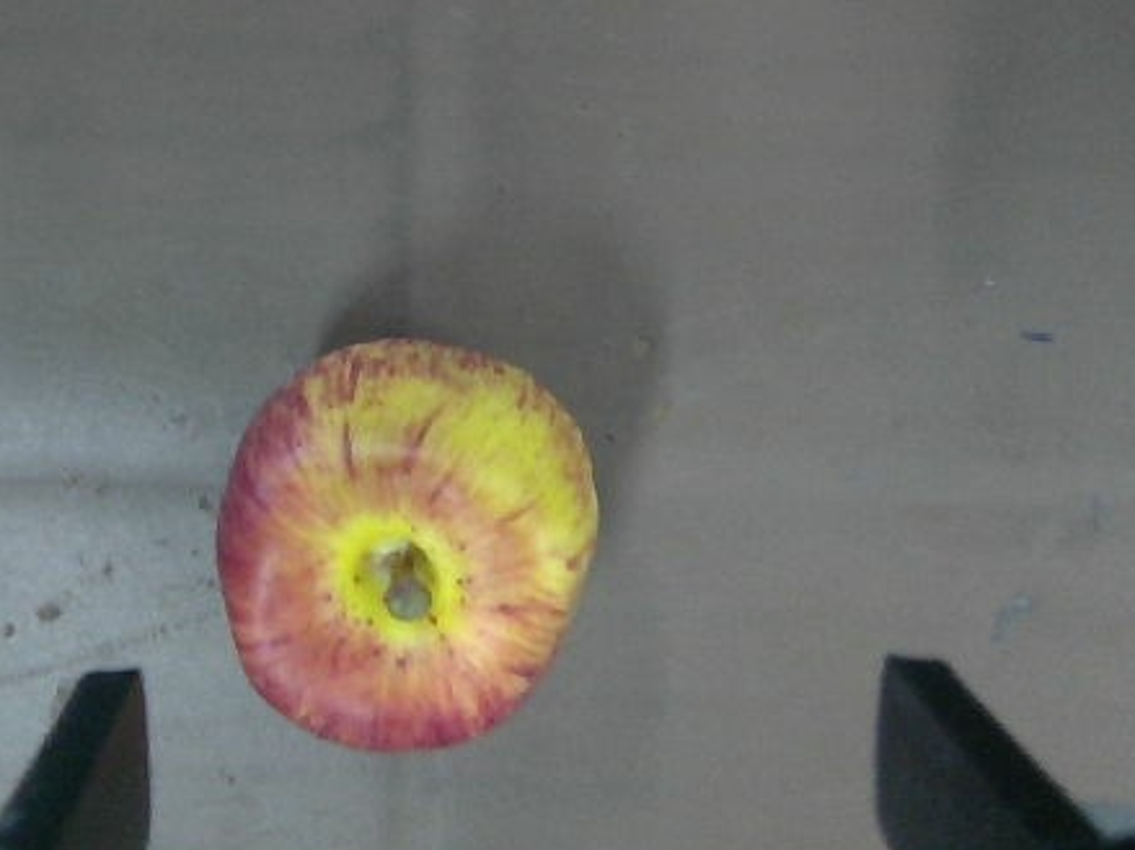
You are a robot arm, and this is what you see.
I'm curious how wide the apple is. 5.9 centimetres.
